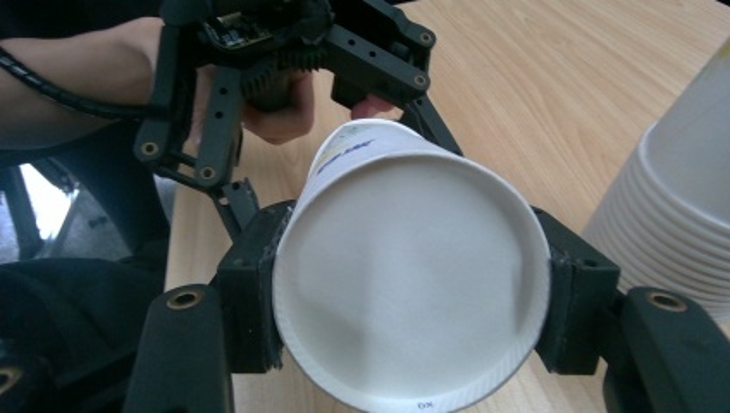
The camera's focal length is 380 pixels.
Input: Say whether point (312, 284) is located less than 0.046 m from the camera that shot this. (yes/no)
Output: No
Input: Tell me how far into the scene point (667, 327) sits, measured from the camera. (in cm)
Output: 6.1 cm
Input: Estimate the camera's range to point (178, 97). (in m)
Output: 0.148 m
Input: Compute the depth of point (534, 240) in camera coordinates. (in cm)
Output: 7.3 cm
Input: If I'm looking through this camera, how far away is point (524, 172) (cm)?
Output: 28.4 cm
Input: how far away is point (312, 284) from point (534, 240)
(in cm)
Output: 4.4 cm
